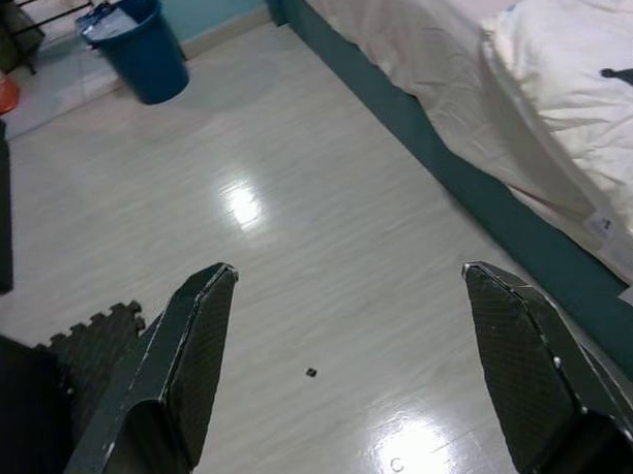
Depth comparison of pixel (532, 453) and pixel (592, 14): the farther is pixel (592, 14).
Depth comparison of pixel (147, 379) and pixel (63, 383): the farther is pixel (63, 383).
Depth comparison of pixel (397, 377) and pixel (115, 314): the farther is pixel (115, 314).
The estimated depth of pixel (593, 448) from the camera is 2.6 inches.
